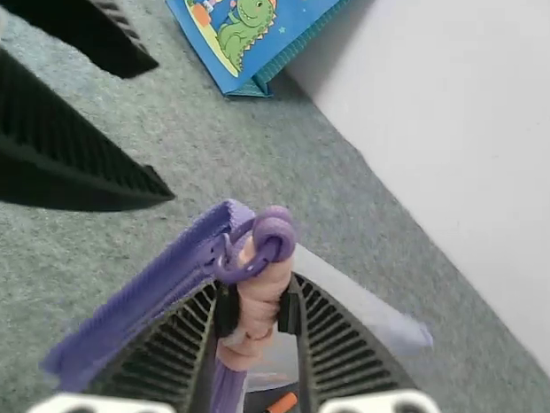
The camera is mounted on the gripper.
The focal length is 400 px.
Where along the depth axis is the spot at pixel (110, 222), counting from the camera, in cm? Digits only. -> 35.6
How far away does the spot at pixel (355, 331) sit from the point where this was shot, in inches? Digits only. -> 3.8
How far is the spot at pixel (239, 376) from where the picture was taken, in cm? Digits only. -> 14.3
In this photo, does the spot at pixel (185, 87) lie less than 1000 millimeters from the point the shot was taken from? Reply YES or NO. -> YES
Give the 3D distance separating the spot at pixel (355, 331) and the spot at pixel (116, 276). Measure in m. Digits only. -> 0.275
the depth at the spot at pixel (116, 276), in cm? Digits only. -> 32.8
